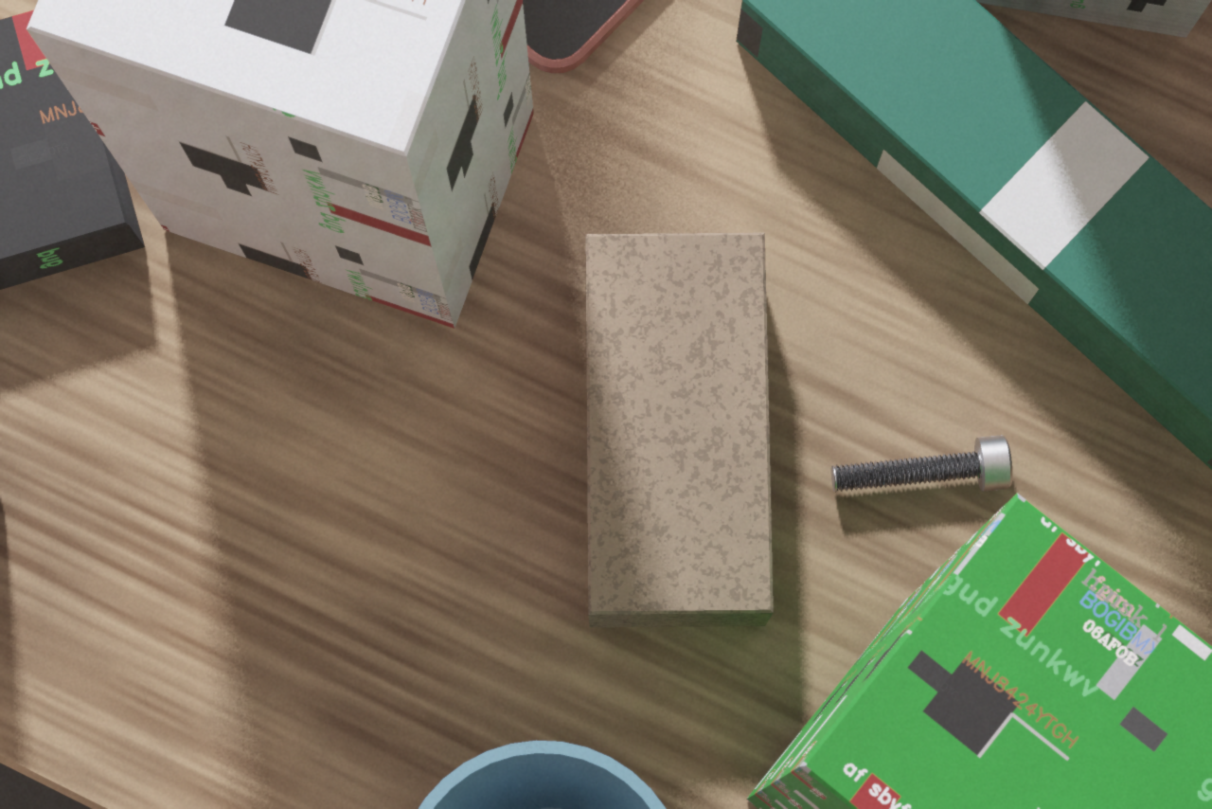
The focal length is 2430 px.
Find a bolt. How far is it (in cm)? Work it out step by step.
Location: (938, 468)
Opposite edges: (831, 479), (1011, 461)
Apparent span = √((1011 − 831)² + (479 − 461)²) = 181 px
Physical span ≈ 5.0 cm
Distance from the camera = focal length × physical span / apparent span = 2430 × 5.0 / 181 = 67.1 cm
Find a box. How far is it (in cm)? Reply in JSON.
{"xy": [311, 128], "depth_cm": 53.4}
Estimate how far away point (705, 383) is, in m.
0.656
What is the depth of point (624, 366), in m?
0.657
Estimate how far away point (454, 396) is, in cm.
69.1
